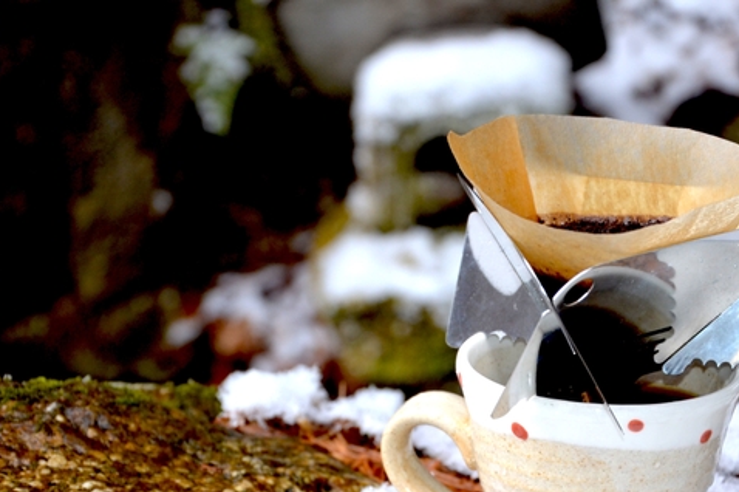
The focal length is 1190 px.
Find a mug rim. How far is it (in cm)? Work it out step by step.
Location: (592, 413)
Edge pixels: (463, 389), (725, 423)
Span in the image = √((725 − 463)² + (423 − 389)²) = 264 px
Actual span ≈ 8.0 cm
Distance from the camera = focal length × actual span / span in the image = 1190 × 8.0 / 264 = 36.1 cm
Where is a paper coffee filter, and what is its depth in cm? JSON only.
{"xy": [606, 183], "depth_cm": 40.1}
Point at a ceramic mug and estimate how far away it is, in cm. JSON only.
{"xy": [568, 480], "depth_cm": 36.9}
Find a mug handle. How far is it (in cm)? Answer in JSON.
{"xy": [427, 483], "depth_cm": 42.2}
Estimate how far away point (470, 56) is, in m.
0.625
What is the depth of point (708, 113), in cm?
62.9
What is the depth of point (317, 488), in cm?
46.1
